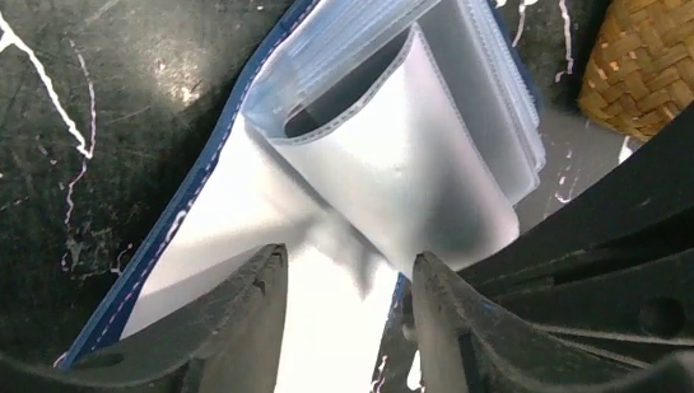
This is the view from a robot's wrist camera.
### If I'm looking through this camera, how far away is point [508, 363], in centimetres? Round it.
7 centimetres

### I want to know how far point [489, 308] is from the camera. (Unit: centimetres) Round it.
10 centimetres

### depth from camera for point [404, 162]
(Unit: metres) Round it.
0.14 metres

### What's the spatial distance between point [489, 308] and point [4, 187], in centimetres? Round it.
10 centimetres

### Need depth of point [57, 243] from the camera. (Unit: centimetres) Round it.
13 centimetres

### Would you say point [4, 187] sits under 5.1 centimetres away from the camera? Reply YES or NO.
NO

